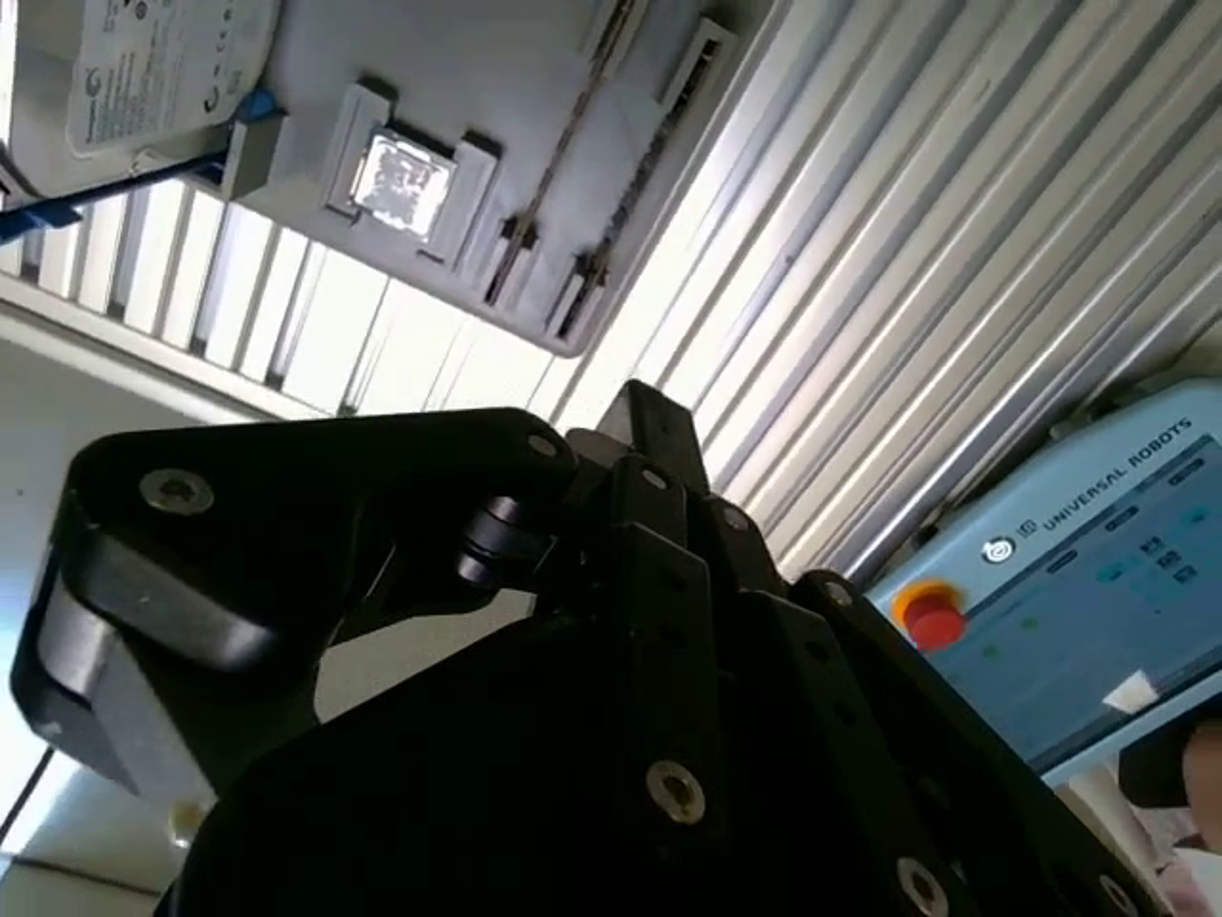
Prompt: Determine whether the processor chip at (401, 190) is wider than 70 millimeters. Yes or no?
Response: No

